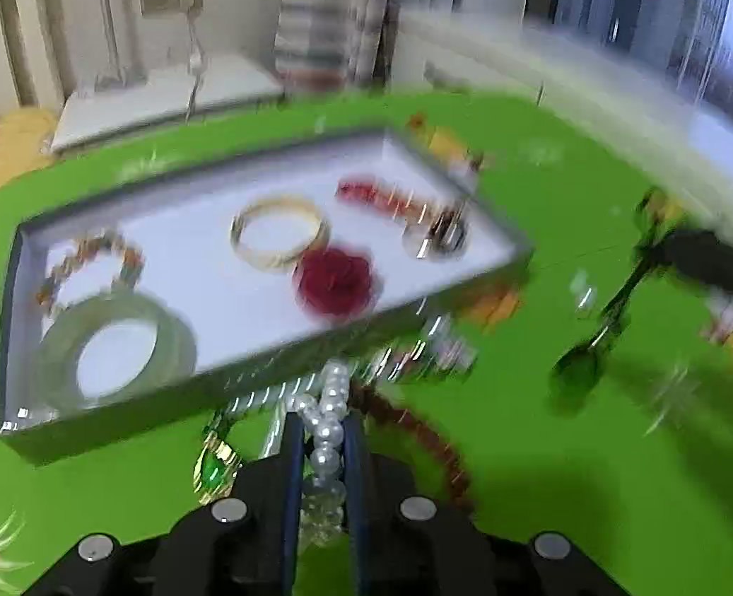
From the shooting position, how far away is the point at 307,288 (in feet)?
0.731

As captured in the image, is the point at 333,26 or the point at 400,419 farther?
the point at 333,26

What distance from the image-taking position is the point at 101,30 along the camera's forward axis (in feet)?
2.831

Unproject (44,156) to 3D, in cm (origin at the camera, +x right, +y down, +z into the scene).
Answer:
(-66.3, -31.1, 69.8)

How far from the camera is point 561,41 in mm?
712

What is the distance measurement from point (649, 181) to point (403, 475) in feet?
1.611

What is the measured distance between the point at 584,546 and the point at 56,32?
139.6cm

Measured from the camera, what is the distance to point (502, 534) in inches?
6.31

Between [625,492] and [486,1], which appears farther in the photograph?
[486,1]

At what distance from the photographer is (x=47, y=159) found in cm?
69.6

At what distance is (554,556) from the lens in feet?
0.208

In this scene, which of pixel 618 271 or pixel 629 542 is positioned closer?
pixel 629 542

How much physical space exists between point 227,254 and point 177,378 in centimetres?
11.1

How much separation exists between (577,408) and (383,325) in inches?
4.45

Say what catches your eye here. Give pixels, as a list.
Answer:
- pearl necklace [326,420]
- green teardrop pendant [577,367]

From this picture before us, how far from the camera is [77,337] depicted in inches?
7.69

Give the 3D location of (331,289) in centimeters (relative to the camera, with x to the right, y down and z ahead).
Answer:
(-1.8, -0.4, 22.4)

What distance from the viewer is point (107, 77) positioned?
93.1cm
